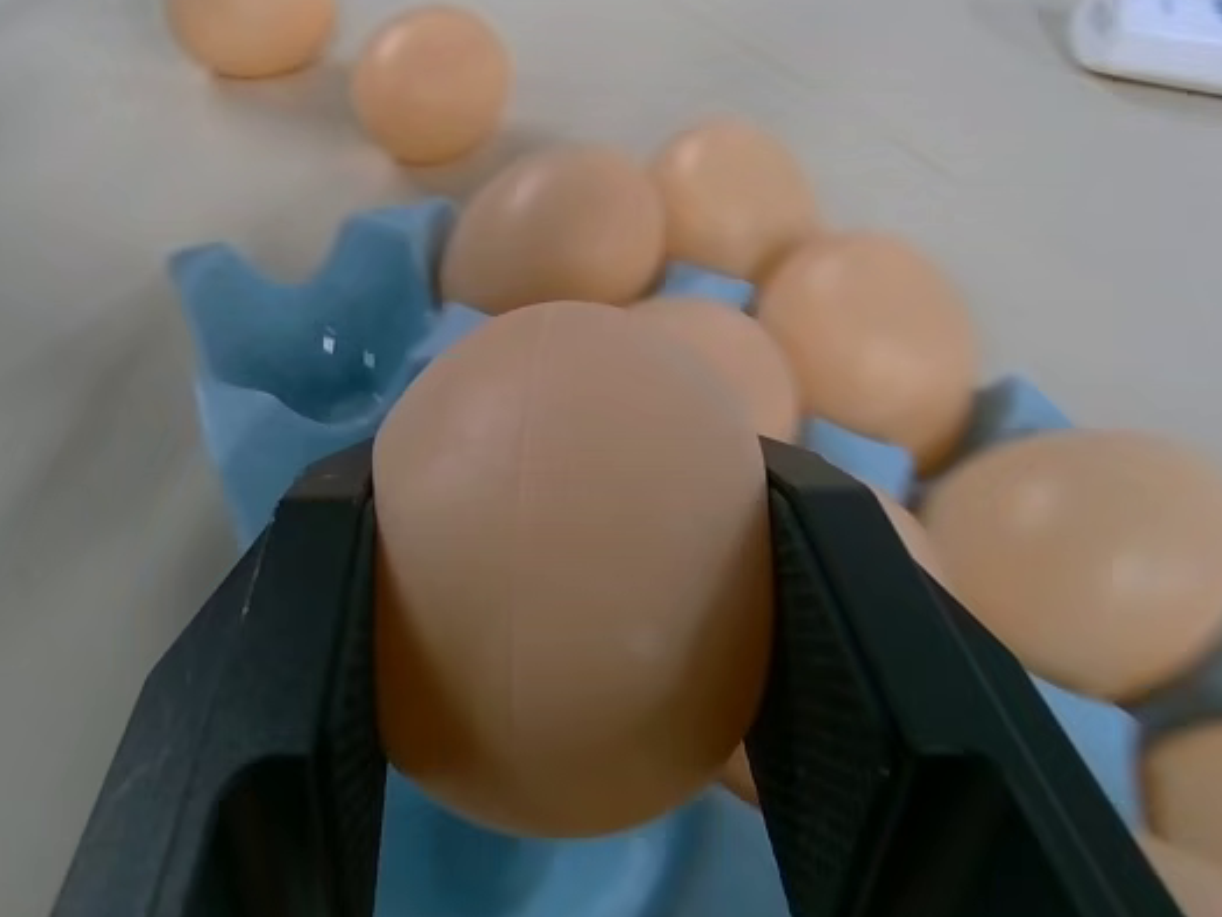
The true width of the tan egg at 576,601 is 32 mm.
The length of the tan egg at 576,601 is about 46 mm.
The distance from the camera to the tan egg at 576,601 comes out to 70 mm.
